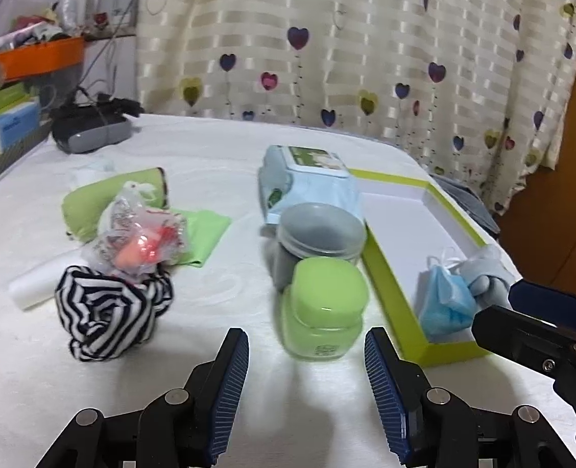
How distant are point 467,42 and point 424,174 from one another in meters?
0.548

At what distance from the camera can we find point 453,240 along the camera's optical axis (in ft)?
1.218

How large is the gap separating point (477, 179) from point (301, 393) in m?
1.079

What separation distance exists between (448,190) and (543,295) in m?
0.755

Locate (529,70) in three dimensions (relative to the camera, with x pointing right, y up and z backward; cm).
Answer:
(76.1, 54.7, -68.8)

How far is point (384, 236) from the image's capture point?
35.2cm

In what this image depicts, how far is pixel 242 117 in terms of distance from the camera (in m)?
0.776

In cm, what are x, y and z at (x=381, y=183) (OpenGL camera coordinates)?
(13.2, 7.2, -42.8)

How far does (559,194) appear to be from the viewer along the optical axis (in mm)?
757

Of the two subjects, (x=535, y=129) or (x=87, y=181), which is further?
(x=535, y=129)

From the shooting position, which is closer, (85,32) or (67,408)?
(67,408)

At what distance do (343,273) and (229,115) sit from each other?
67.5 cm

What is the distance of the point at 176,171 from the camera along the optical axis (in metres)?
0.412

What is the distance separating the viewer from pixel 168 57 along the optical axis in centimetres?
61.5

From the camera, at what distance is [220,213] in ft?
1.127

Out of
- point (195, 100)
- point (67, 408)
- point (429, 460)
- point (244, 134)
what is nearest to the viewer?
point (429, 460)

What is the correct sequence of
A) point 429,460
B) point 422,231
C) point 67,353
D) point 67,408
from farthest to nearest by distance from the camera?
point 422,231, point 67,353, point 67,408, point 429,460

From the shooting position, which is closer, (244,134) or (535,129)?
(244,134)

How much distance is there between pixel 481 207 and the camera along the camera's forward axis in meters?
0.780

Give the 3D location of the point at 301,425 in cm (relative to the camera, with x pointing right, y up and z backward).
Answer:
(0.7, -11.8, -16.8)

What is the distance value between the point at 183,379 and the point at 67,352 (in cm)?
9.3

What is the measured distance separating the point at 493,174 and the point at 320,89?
703mm

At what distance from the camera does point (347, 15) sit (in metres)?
0.630
